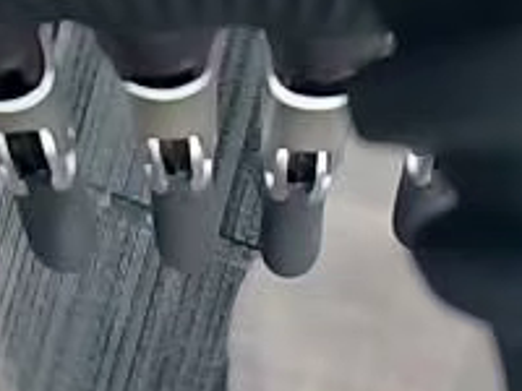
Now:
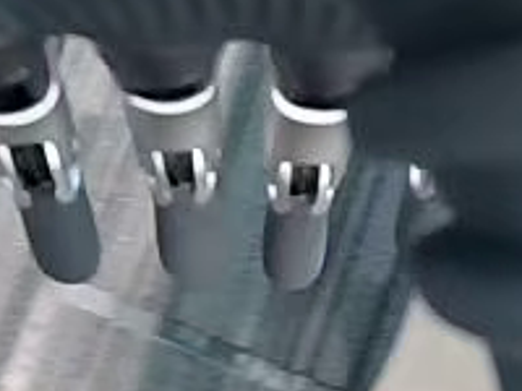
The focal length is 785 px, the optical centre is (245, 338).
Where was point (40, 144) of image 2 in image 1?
on the gripper
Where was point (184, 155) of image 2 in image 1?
on the gripper
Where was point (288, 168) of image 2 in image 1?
on the gripper
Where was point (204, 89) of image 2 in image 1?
on the gripper
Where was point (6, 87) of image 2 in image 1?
on the gripper
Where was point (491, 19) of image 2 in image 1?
on the gripper
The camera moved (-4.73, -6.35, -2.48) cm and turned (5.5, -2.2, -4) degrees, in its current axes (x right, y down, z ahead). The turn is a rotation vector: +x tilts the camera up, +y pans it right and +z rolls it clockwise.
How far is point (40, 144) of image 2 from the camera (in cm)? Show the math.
Match in image 1: it moves with the camera, so can't triangulate
Depth ≈ 14.3 cm
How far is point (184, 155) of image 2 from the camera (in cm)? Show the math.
Match in image 1: it moves with the camera, so can't triangulate
Depth ≈ 16.5 cm
